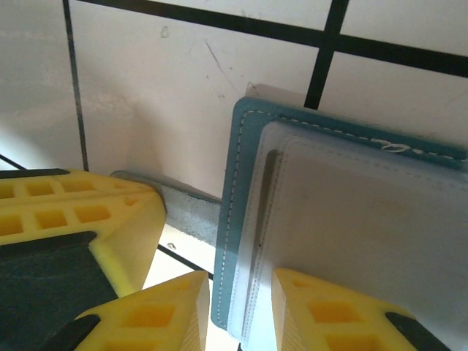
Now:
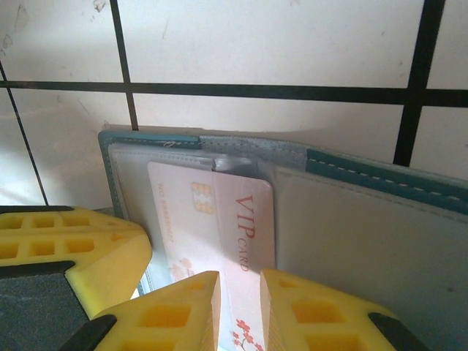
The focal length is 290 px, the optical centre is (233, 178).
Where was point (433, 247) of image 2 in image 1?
out of view
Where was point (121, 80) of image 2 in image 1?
[320, 27]
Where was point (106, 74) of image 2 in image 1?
[289, 12]
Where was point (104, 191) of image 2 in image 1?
[202, 178]
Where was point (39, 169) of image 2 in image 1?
[86, 125]
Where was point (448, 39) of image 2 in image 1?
out of view
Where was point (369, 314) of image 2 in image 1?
on the gripper
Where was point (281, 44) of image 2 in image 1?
out of view
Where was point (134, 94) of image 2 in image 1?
[336, 54]
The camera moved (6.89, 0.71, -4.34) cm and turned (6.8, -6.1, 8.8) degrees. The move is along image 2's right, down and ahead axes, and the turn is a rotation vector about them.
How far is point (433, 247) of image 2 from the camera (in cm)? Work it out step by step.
Same point in image 1: out of view, so can't triangulate
Depth by eye ≈ 6.7 cm
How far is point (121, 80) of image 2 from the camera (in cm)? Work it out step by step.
Same point in image 1: (320, 27)
Lens distortion: small
Corrected for the turn = (320, 27) rotated by (-6.8, 6.1, -8.8) degrees = (327, 51)
Disparity in x = 327 - 121 = 206 px
Pixels from centre = 327 - 233 = 94 px
Depth = (focal length × move right - pixels from centre × move ahead) / disparity = (290 × 6.89 - 94 × (-4.34)) / 206 = (1998.1 - (-407.96)) / 206 = 2406.06 / 206 = 11.7 cm
